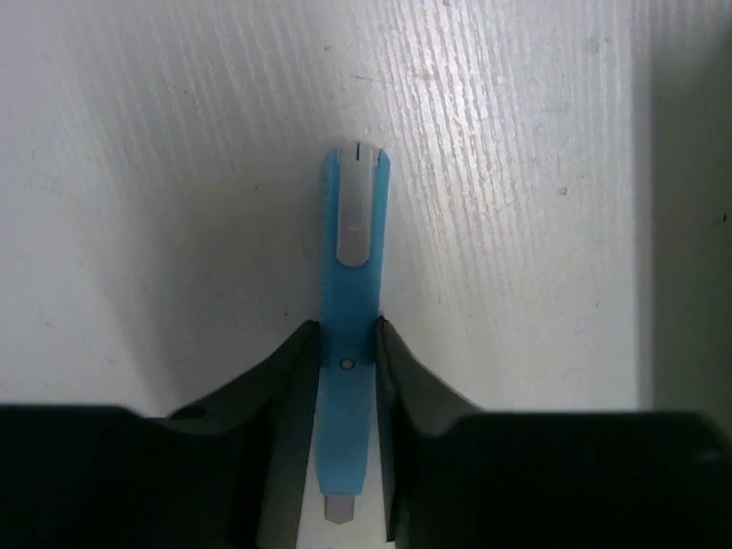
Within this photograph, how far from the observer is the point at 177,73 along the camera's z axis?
0.124m

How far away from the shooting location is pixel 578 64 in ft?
0.414

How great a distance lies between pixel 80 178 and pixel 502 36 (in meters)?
0.129

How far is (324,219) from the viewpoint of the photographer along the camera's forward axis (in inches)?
5.26

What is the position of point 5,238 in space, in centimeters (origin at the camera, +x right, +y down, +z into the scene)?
(-11.2, -1.3, 13.8)

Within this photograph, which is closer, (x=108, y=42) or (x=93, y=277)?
(x=108, y=42)

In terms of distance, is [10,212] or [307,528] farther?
[307,528]

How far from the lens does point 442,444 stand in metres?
0.046

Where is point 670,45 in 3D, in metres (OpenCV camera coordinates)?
(0.086, -0.067, 0.125)

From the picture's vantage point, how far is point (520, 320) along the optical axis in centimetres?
15.0

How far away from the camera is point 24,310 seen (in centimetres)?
14.5

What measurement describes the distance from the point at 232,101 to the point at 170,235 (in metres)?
0.045

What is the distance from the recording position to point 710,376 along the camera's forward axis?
0.521ft

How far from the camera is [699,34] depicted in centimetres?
12.4

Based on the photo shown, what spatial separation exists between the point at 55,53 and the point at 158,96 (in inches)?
1.14

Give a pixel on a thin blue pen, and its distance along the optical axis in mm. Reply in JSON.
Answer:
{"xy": [349, 275], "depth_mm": 135}

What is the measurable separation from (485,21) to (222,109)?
78 mm
